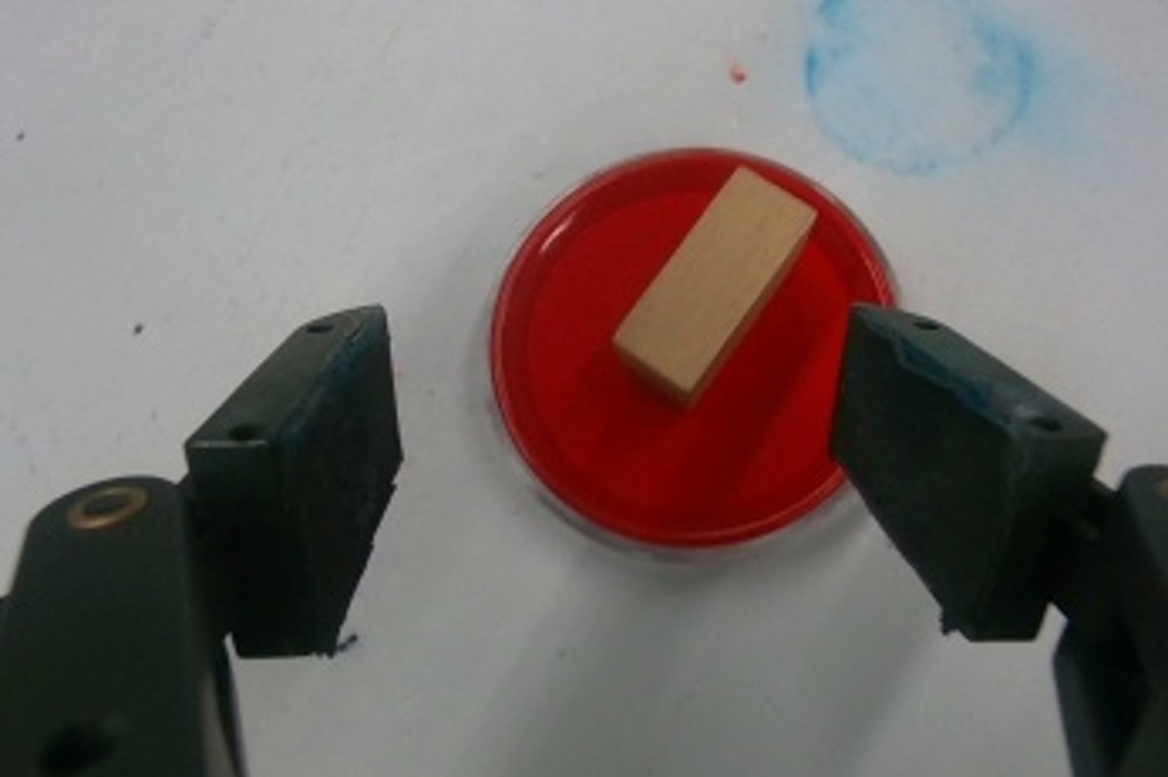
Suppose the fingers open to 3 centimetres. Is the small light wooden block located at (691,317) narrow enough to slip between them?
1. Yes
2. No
1. Yes

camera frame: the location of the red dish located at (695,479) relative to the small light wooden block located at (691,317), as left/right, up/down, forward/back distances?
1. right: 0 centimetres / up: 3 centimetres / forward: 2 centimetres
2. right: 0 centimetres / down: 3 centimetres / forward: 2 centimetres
2. right: 0 centimetres / down: 3 centimetres / forward: 2 centimetres

